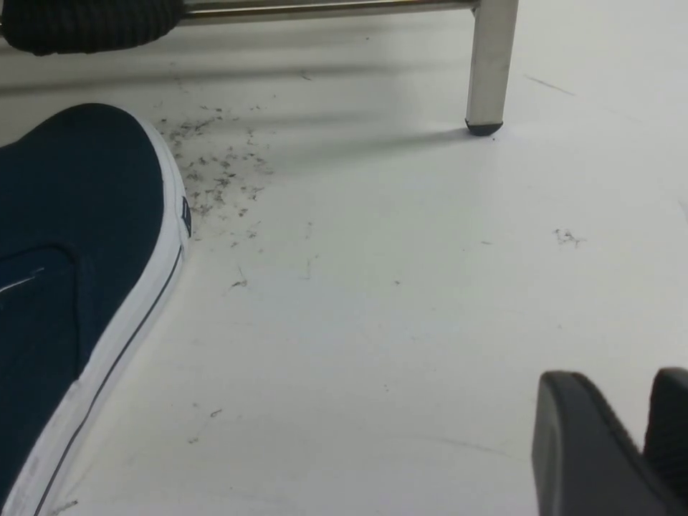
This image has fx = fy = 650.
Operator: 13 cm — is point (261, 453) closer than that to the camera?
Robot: No.
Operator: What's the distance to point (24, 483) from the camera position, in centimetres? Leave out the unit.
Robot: 21.3
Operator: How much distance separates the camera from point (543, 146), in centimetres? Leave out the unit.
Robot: 39.1
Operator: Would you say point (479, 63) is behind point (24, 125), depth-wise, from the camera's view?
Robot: No.
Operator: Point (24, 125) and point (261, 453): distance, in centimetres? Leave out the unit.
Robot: 30.0
